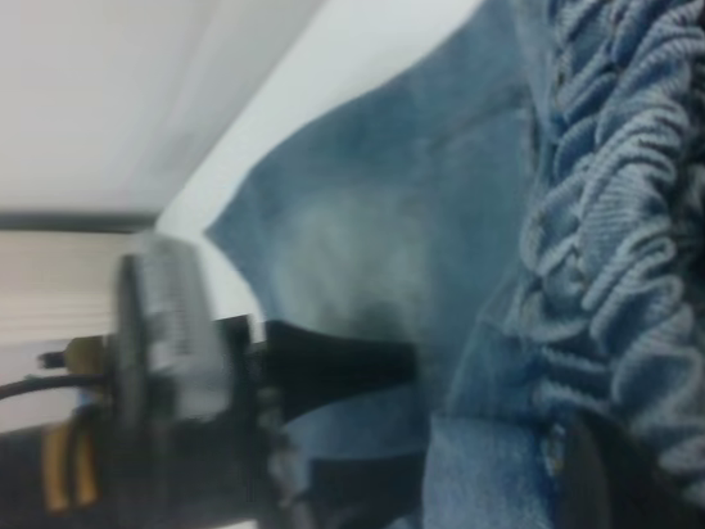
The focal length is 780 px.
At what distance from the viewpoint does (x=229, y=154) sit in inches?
28.99

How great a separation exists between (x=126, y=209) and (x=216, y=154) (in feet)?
0.993

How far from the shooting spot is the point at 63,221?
3.480 ft

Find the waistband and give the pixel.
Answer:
[633, 199]

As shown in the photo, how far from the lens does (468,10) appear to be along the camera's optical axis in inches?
13.51

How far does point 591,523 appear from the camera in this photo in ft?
0.336

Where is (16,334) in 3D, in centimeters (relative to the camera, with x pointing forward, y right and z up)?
(100.5, -43.2, -9.0)

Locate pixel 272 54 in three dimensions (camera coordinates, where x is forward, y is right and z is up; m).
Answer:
(0.645, -0.066, 0.174)

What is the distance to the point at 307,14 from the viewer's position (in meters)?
0.577

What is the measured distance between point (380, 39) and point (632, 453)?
0.349m

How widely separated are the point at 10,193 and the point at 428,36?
69.9 centimetres

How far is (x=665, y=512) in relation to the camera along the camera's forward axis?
95 millimetres

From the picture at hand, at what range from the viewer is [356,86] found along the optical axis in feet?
1.497

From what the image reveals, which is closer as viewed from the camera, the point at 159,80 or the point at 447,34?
the point at 447,34

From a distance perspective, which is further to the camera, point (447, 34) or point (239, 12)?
point (239, 12)

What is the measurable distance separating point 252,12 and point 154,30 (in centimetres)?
7.9

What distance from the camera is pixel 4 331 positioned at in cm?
99.7

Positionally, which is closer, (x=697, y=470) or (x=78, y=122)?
(x=697, y=470)
